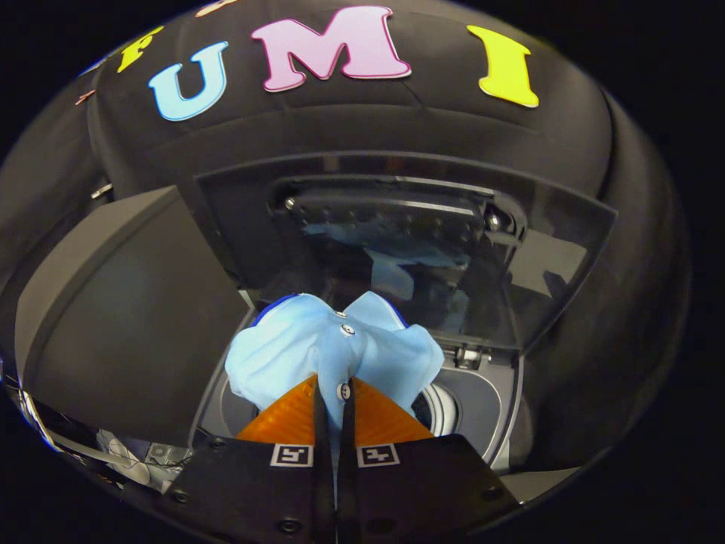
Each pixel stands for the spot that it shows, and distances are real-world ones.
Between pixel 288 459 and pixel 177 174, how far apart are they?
0.975m

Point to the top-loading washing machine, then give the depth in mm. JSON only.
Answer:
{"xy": [490, 394], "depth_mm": 204}

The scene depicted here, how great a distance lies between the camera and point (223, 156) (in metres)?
0.578

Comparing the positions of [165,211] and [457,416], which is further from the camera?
[457,416]

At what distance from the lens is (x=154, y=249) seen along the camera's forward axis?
178 mm

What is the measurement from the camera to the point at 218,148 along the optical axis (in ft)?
1.828

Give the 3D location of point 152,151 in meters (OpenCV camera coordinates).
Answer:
(-0.745, -0.530, 0.547)

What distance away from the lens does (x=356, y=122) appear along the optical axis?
48.8 centimetres

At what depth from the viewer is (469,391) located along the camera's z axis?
0.230 m

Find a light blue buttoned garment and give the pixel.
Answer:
(331, 351)

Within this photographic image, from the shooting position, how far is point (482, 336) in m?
0.213

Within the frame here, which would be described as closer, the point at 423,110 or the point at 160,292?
the point at 160,292

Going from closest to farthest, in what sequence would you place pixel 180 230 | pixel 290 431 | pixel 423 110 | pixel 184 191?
pixel 290 431 < pixel 180 230 < pixel 423 110 < pixel 184 191

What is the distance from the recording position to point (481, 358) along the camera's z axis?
22.6cm

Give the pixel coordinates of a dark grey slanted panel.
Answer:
[128,332]

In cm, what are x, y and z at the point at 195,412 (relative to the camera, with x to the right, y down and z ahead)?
(-20.0, 19.6, 20.2)

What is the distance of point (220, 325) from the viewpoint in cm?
26.5

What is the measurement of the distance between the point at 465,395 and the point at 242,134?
800 millimetres

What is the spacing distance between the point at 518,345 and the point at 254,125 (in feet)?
2.467

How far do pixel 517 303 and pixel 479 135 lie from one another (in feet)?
1.691
